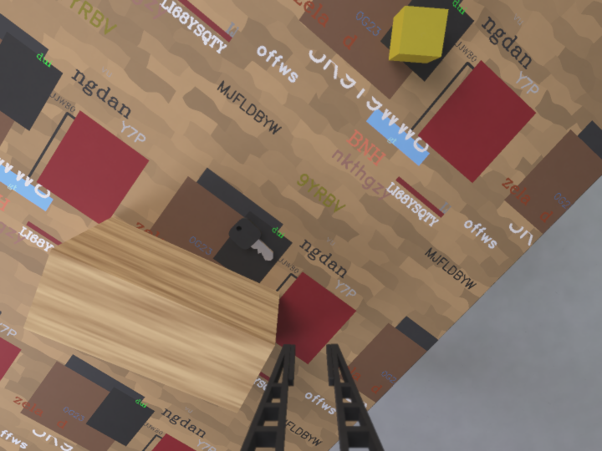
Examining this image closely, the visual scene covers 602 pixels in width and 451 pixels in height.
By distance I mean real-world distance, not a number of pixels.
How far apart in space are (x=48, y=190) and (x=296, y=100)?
0.622 feet

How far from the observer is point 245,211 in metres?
0.276

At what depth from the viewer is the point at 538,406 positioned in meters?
1.120

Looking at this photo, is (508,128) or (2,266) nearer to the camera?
(508,128)

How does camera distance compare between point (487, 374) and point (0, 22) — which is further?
point (487, 374)

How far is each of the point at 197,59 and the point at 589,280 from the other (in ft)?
3.836

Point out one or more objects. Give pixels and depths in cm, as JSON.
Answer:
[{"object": "cube", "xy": [418, 34], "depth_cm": 22.3}, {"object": "block", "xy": [157, 311], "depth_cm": 21.8}, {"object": "key", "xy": [249, 237], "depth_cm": 27.8}]

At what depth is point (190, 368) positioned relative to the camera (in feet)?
0.749

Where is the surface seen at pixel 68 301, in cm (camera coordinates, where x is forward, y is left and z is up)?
(21.5, 13.3, -4.3)

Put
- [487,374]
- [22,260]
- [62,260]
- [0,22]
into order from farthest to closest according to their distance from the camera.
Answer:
[487,374] > [22,260] > [0,22] > [62,260]

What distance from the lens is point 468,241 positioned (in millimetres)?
286

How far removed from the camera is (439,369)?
1.080 meters

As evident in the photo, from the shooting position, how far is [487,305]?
102.7cm

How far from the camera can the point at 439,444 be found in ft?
3.782

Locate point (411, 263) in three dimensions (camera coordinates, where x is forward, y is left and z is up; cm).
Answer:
(29.0, -8.6, -2.9)

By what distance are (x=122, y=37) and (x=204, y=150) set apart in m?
0.087

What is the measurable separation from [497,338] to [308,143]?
3.393 ft

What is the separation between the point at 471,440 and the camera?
45.30 inches
